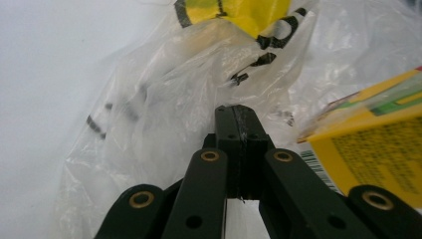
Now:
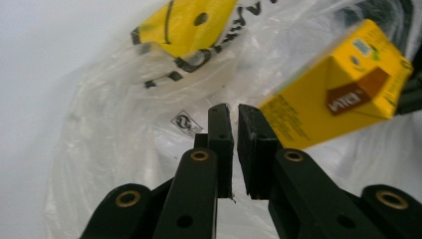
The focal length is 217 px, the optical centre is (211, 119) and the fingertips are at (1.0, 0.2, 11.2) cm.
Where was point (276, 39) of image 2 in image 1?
[346, 22]
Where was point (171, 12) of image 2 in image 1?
out of view
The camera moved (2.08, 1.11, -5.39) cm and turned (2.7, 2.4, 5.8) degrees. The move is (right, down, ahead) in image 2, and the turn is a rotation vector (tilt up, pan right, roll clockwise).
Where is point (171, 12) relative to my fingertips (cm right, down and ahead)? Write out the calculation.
Same point in image 1: out of view, so can't triangulate
Estimated depth ~ 15.8 cm
Right of the camera = (x - centre x) * depth / focal length = (171 - 211) * 15.8 / 217 = -2.9 cm
Down from the camera = (y - centre y) * depth / focal length = (12 - 119) * 15.8 / 217 = -7.8 cm
Offset = (right, down, depth) - fingertips = (-2.9, -7.8, 15.8) - (1.0, 0.2, 11.2) = (-3.9, -8.0, 4.6) cm
If I closed now, would that point be between the fingertips? no
